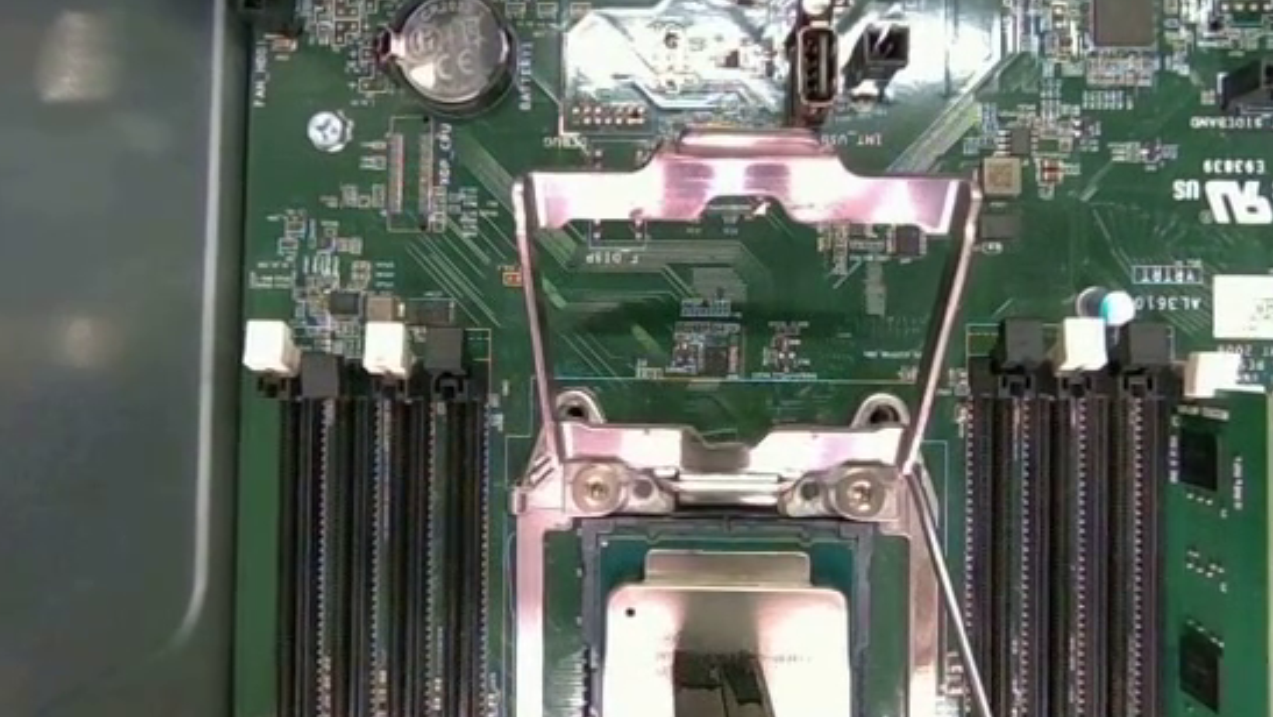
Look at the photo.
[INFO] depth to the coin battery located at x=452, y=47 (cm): 16.5
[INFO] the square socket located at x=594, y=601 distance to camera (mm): 162
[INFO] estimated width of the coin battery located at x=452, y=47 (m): 0.023
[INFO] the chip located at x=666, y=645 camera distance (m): 0.158
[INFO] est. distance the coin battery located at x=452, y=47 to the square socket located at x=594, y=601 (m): 0.102
